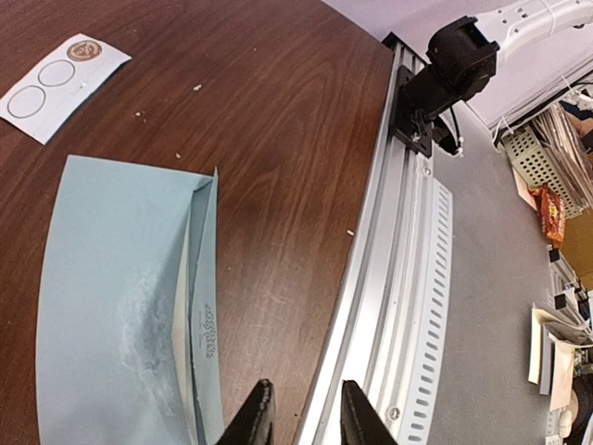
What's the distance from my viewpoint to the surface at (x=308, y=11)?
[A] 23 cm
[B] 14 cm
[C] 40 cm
[C]
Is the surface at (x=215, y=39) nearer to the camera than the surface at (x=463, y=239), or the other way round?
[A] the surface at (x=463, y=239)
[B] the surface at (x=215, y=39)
[B]
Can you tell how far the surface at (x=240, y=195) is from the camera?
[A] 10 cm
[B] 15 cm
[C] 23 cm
[C]
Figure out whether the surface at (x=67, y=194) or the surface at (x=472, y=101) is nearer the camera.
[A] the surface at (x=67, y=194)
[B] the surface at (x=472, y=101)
[A]
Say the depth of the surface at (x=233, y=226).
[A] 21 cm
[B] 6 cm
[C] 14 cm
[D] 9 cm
[A]
